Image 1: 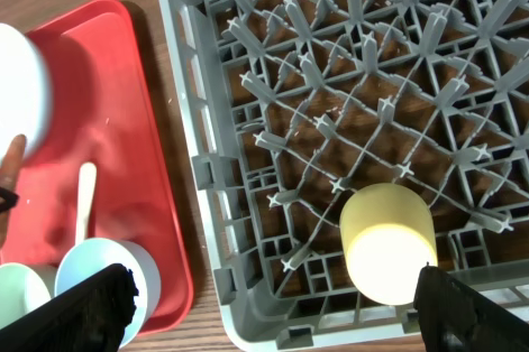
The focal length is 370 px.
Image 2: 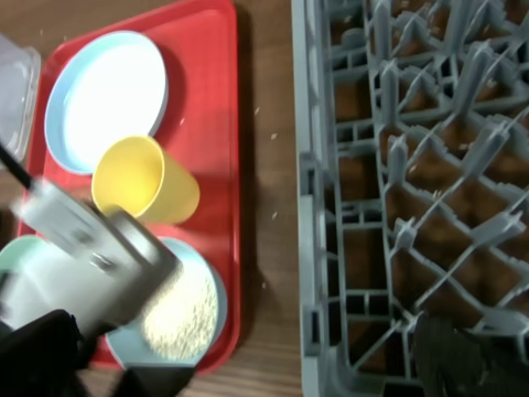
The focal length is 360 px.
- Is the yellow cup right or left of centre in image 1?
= right
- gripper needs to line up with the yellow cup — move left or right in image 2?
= left
